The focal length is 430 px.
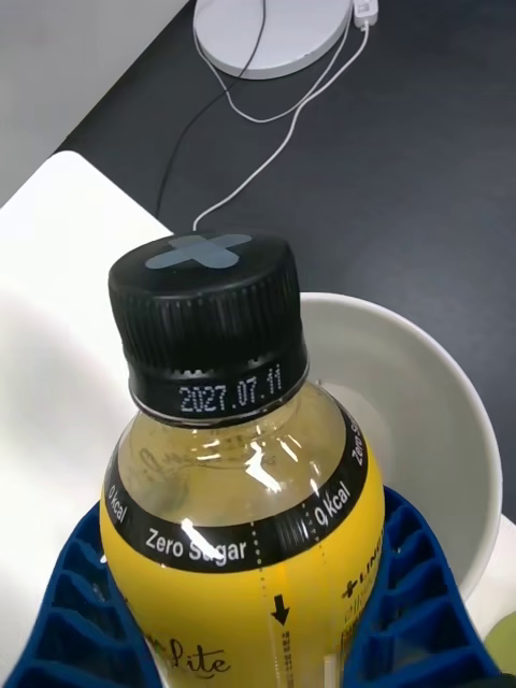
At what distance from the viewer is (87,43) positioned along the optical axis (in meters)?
1.437

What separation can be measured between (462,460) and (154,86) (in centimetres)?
179.6

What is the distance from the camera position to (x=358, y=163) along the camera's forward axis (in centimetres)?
134.7

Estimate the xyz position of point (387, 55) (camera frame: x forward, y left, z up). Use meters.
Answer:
(1.422, -0.456, 0.996)

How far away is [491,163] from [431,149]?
7.11 inches

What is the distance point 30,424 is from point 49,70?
4.555ft

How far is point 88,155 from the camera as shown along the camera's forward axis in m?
1.589

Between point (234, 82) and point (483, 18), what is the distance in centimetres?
85.1

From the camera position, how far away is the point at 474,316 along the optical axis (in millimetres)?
1163

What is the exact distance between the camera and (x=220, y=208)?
1414mm

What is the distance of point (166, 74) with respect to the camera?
160.5 cm

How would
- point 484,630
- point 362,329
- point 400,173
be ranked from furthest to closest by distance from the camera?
point 400,173 > point 484,630 > point 362,329

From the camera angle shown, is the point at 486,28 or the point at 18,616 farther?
the point at 486,28

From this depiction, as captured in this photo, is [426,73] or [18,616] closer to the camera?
[18,616]

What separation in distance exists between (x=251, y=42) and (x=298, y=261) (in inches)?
33.58

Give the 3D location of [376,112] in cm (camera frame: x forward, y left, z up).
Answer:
(137.7, -40.5, 77.4)

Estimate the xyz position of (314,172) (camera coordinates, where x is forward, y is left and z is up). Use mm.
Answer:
(1371, -198, 570)

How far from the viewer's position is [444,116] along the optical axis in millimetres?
1327

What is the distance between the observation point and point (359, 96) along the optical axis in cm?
140.4

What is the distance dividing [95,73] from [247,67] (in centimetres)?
56.5

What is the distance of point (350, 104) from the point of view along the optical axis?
140.2cm

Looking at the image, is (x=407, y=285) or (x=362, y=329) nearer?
(x=362, y=329)

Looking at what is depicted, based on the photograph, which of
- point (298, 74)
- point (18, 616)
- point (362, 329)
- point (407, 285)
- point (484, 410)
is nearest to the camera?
point (484, 410)
